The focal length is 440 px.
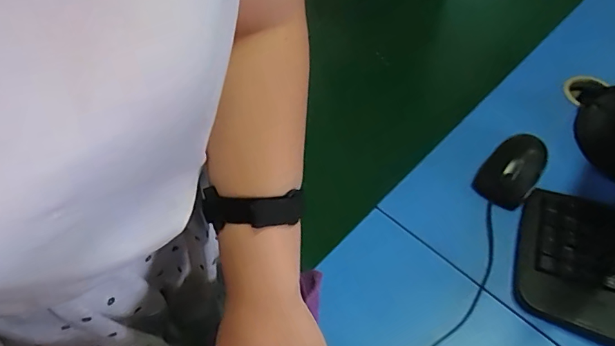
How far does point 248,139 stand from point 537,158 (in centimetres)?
37.6

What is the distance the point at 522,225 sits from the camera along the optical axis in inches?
19.38

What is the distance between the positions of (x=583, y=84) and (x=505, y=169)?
227 millimetres

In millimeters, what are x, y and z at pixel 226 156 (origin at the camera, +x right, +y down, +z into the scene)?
(-62, -13, 337)

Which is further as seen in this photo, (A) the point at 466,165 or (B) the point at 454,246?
(A) the point at 466,165

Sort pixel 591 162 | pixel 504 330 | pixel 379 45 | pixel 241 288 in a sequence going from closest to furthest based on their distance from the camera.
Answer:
pixel 241 288 < pixel 504 330 < pixel 591 162 < pixel 379 45

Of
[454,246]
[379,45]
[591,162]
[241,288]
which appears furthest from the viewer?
[379,45]

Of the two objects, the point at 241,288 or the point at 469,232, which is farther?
the point at 469,232

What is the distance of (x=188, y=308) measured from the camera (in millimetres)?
538

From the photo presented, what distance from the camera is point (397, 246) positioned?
49.7 cm

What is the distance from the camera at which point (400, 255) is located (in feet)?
1.613

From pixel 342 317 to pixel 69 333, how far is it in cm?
25.6

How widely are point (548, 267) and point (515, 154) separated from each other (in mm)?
154

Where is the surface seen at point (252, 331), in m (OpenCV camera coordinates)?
(-0.043, 0.125, 0.344)

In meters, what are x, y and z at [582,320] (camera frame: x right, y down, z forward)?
(0.268, 0.143, 0.426)

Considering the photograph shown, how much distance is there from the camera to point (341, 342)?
446mm

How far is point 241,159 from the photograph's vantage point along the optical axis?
333mm

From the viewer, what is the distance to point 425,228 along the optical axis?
0.503 metres

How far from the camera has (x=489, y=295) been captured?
45.6cm

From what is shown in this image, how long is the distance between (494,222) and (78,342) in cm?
44.2

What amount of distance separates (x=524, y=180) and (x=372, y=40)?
1.782 metres

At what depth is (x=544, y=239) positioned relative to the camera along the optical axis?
46.6 centimetres

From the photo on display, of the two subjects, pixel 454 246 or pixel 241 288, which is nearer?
pixel 241 288
